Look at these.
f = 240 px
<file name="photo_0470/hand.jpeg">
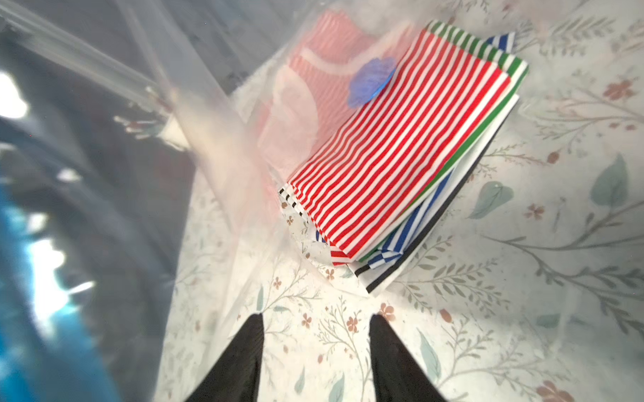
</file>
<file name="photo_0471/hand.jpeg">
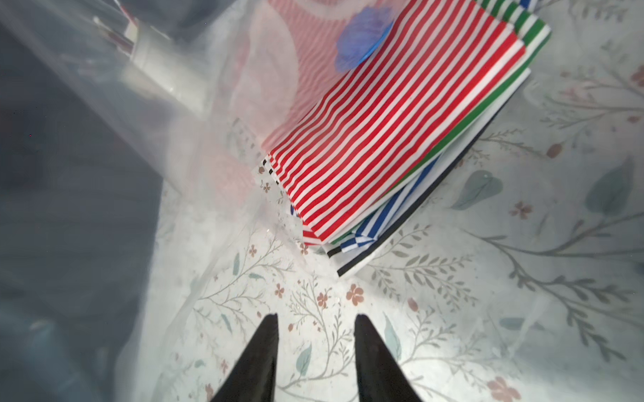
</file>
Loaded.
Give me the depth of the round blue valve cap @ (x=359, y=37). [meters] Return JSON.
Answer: {"estimate_m": 0.192}
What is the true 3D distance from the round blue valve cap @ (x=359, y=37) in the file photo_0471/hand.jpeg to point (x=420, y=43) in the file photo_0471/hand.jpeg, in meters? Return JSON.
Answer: {"estimate_m": 0.050}
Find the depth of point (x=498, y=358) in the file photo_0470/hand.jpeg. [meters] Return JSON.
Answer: {"estimate_m": 0.160}
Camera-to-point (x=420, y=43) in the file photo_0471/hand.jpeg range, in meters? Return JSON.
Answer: {"estimate_m": 0.170}
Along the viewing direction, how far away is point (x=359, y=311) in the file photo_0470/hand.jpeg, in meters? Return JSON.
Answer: {"estimate_m": 0.226}
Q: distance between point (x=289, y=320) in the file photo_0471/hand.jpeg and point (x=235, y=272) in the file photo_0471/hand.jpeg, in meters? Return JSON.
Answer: {"estimate_m": 0.102}
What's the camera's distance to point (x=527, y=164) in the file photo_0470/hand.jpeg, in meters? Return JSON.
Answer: {"estimate_m": 0.174}
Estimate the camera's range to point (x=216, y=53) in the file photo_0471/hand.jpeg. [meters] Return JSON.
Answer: {"estimate_m": 0.412}
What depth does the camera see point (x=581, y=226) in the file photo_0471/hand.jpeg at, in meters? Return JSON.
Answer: {"estimate_m": 0.134}
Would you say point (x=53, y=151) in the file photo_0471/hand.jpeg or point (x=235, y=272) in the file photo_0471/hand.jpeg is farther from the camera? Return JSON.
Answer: {"estimate": "point (x=53, y=151) in the file photo_0471/hand.jpeg"}
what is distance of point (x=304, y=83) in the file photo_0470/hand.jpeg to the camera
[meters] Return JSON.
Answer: {"estimate_m": 0.317}
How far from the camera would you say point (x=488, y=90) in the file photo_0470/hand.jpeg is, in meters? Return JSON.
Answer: {"estimate_m": 0.173}
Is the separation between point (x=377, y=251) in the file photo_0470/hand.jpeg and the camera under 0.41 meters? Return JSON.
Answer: {"estimate": true}
